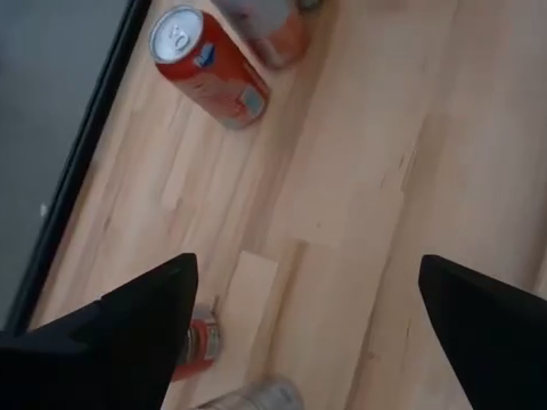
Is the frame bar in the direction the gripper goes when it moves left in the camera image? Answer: Yes
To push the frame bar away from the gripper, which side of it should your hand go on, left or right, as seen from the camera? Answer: Right
